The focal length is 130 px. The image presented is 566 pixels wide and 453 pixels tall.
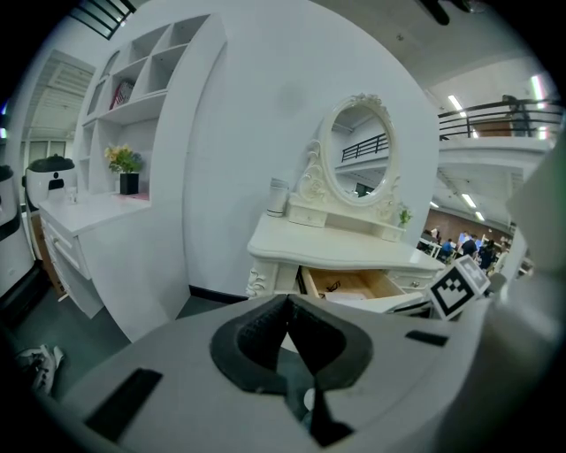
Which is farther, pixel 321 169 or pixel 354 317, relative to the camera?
pixel 321 169

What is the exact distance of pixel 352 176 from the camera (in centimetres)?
71.7

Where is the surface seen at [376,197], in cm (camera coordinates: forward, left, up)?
(71.1, -56.7, 17.9)

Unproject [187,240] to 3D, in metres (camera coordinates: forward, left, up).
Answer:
(0.756, 0.631, -0.087)

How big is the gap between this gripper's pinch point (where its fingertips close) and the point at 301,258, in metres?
0.21

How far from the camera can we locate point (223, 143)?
2.019ft

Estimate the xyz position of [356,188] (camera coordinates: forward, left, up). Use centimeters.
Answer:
(73.7, -44.6, 23.8)

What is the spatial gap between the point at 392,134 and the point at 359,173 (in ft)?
1.20

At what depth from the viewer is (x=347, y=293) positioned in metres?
0.40

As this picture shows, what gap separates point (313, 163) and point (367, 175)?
376 mm

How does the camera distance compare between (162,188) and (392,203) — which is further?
(392,203)

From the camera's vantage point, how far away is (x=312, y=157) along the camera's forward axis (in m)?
0.63

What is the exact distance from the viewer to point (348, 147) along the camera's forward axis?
66.4 cm

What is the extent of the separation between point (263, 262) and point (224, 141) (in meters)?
0.68

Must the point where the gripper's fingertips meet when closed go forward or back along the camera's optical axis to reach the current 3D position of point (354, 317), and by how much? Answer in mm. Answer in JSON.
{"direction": "back", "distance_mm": 46}

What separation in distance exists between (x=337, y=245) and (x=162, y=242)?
816mm

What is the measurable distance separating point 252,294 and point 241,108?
34.36 inches

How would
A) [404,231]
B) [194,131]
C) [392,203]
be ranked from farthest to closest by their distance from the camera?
[392,203] → [404,231] → [194,131]

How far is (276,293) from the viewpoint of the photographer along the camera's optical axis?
38.2 centimetres

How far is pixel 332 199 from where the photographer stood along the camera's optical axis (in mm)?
702

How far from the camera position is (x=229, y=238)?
2.541 feet

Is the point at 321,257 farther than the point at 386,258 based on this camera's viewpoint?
No

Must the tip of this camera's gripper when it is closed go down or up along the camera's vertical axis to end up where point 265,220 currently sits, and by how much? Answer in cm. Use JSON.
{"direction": "up", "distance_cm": 7.9}

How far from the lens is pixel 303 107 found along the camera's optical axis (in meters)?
0.58

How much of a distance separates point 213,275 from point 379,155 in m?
1.38

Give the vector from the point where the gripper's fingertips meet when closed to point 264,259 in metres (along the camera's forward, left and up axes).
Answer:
(0.209, 0.054, -0.027)

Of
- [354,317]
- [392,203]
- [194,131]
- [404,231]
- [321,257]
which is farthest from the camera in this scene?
[392,203]
